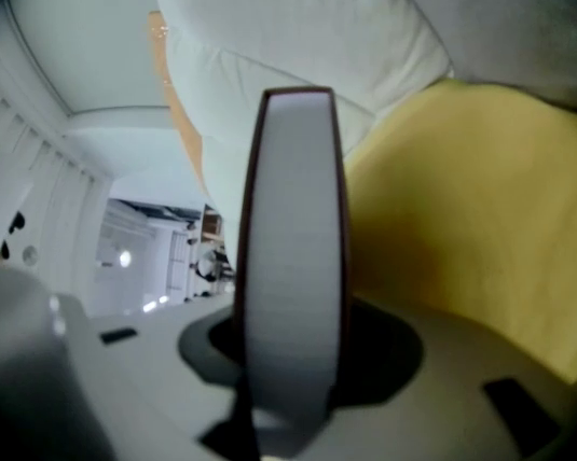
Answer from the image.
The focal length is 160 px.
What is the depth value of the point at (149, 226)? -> About 587 cm.
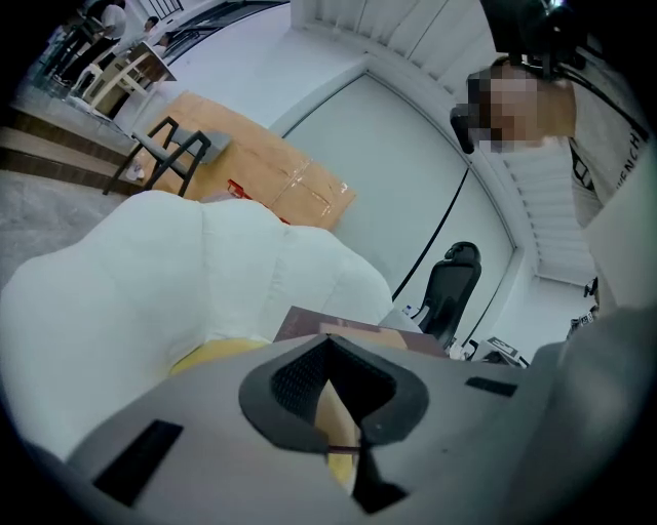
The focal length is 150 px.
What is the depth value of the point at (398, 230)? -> About 130 cm.
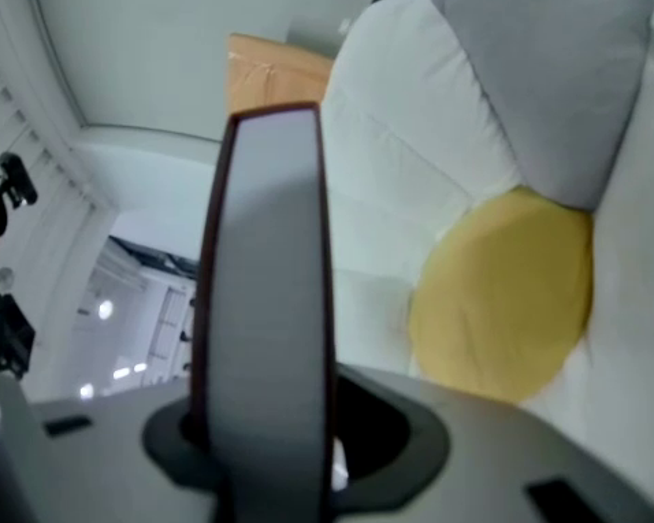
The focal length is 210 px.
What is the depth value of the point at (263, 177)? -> About 8 cm.
